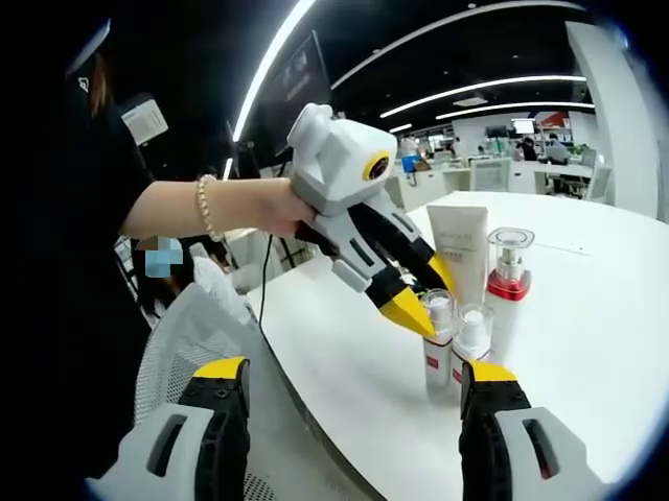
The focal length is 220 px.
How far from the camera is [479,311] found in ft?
0.478

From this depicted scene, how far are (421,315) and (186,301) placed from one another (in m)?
0.313

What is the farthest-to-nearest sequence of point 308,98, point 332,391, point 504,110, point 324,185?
point 504,110, point 308,98, point 332,391, point 324,185

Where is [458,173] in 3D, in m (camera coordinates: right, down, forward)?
(1.286, -1.019, 2.217)

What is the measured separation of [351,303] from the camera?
431 millimetres

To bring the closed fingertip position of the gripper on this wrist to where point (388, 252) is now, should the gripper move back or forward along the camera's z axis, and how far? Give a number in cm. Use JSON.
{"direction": "forward", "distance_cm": 8.1}

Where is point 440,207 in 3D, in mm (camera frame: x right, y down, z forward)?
(83, -48, 184)

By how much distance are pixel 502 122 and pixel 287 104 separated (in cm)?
557.9

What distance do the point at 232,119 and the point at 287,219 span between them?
3.925 m

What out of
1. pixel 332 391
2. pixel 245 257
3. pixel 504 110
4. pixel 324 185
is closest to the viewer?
pixel 324 185

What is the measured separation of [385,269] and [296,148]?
0.114 meters

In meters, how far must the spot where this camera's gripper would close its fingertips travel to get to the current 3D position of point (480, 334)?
0.090

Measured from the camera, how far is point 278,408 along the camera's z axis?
0.763ft

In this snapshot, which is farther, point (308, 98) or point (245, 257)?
point (245, 257)

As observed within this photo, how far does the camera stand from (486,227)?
15.7 centimetres

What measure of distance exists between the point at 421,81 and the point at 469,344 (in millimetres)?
4954

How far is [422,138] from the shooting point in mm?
4813

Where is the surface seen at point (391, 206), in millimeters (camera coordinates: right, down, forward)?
(42, -53, 208)

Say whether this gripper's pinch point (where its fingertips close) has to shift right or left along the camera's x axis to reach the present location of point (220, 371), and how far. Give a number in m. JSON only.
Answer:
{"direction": "left", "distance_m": 0.073}

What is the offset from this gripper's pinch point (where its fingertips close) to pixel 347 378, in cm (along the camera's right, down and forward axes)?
(-1.2, 10.0, 13.5)

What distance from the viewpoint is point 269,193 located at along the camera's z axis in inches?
7.51

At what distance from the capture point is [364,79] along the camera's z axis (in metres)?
3.043

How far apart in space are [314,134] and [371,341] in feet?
0.939

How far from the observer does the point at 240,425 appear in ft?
0.197

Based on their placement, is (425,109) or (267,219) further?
(425,109)

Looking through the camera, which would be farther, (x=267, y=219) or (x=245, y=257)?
(x=245, y=257)

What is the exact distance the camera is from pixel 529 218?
0.534 meters
